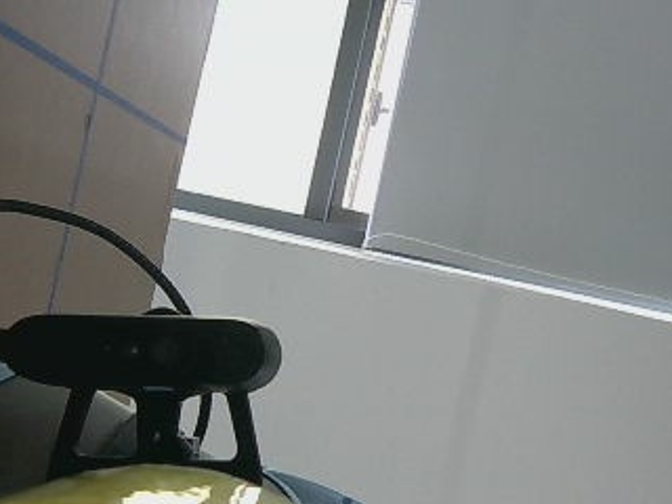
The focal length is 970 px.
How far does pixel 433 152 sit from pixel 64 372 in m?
2.032

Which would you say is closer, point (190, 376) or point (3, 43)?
point (190, 376)

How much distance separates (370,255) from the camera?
2.302m

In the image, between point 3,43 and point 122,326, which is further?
point 3,43

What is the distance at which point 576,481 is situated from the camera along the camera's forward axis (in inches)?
86.75

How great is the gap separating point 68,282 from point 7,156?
0.246 metres

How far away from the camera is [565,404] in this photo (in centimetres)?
220.5

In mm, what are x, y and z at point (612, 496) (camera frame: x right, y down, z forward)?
(629, 558, 2193)

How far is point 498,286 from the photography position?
2.223 meters

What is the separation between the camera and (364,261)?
7.451 ft

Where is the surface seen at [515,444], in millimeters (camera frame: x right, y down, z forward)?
(413, 442, 2222)

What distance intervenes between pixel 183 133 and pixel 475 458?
3.881ft

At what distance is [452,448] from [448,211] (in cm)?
55.8

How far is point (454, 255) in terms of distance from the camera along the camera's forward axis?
7.587ft

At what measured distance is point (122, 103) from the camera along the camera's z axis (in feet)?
3.734

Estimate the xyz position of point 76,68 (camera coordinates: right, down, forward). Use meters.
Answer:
(-0.257, -0.182, 0.980)

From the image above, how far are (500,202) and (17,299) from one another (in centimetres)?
152.0

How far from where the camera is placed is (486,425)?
7.318ft

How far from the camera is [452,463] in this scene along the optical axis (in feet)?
7.358

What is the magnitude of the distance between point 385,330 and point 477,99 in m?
0.587
